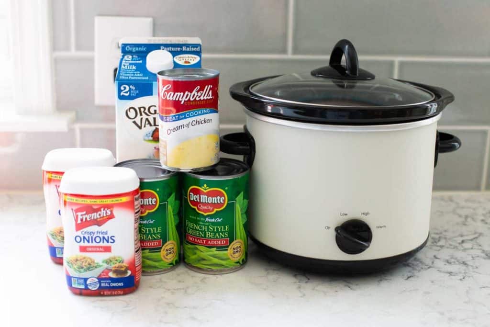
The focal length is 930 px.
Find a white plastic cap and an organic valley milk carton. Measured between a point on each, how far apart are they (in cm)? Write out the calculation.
White plastic cap: pixel (99, 180), depth ≈ 99.9 cm
Organic valley milk carton: pixel (146, 89), depth ≈ 112.7 cm
Offset in the image plane ≈ 11.4 cm
Depth offset = 112.7 - 99.9 = 12.8 cm
Straight-line distance = √(offset in the image plane² + depth offset²) = √(11.4² + 12.8²) = 17.1 cm
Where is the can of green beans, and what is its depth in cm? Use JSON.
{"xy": [216, 217], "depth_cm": 106.8}
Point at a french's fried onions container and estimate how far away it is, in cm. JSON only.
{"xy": [101, 230], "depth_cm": 100.7}
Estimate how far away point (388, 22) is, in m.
1.297
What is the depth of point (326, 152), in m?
1.020
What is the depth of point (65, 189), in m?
1.002
